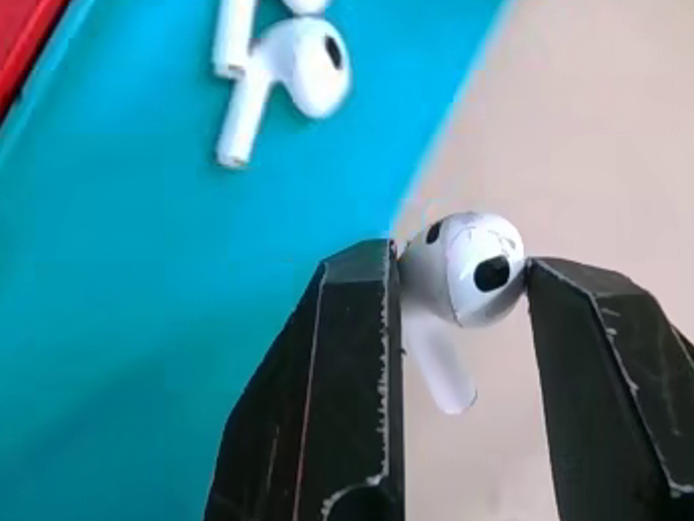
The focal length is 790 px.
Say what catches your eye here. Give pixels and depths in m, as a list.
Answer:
- teal tray (81, 411): 0.134 m

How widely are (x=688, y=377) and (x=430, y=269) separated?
40mm

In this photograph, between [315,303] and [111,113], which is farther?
[111,113]

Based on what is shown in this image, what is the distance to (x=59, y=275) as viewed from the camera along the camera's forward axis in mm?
130

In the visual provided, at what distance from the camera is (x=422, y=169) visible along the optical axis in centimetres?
15.7

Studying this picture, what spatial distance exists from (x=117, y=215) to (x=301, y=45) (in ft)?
0.135

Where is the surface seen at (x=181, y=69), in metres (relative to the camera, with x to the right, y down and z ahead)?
(-0.027, -0.032, 0.133)

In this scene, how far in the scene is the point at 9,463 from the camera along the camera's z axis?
12.9cm

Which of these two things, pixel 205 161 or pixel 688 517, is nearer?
pixel 688 517

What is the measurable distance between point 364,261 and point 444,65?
0.076 meters

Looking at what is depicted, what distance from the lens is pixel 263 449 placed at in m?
0.065

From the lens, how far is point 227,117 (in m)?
0.137

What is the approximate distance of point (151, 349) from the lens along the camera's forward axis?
0.138 meters

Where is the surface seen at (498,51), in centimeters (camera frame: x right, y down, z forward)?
(3.1, -4.3, 15.9)

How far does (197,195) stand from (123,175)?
0.042 ft

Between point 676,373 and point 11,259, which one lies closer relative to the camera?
point 676,373

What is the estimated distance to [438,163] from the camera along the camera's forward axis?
158 millimetres

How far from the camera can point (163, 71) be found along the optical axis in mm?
132
